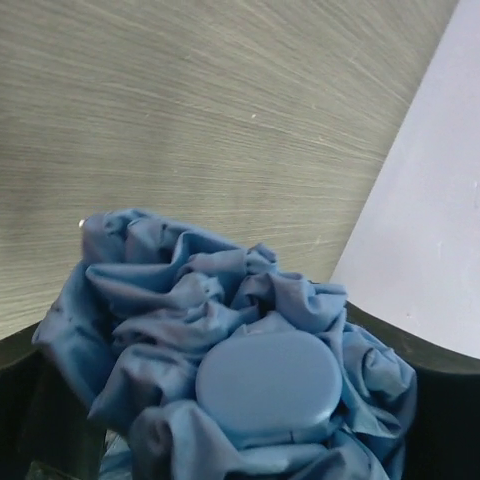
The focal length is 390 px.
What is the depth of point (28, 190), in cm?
22.4
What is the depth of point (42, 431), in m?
0.08
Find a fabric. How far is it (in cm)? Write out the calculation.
Pixel: (159, 289)
Endpoints: (35, 345), (382, 345)
Size in pixels = 382 - 35 = 347 px
Real size ≈ 7.2 cm
Depth = focal length · real size / size in pixels = 390 · 7.2 / 347 = 8.1 cm
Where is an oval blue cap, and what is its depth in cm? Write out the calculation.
Pixel: (266, 385)
Endpoints: (267, 333), (270, 437)
Size in pixels = √((270 - 267)² + (437 - 333)²) = 104 px
Real size ≈ 1.8 cm
Depth = focal length · real size / size in pixels = 390 · 1.8 / 104 = 6.8 cm
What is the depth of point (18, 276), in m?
0.24
